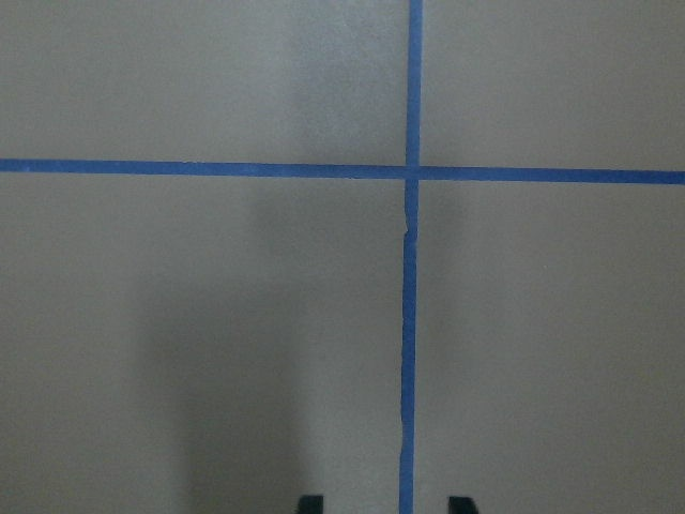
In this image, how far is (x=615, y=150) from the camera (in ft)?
1.223

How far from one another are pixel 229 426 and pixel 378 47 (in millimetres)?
305

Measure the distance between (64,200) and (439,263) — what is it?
0.285 meters

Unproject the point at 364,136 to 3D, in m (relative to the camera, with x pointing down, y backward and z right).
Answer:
(-0.090, -0.374, 0.016)

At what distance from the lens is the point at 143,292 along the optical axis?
1.210ft

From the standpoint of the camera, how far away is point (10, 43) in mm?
377

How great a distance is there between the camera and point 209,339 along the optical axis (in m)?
0.367

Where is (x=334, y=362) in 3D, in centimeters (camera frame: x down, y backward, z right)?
(7.9, -36.6, -0.7)

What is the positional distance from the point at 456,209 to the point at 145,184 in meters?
0.235

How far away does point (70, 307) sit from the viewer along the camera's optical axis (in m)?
0.368

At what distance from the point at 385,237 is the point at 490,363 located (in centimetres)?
12.1

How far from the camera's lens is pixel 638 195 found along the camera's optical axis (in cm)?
37.1

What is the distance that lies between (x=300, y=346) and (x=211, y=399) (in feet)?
0.250

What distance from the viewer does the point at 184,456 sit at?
36.3cm

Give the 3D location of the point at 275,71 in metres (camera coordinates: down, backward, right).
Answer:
(-0.140, -0.376, -0.052)

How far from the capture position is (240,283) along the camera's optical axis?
369 mm

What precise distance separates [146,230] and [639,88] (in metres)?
0.388

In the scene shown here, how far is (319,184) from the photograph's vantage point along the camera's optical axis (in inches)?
14.67
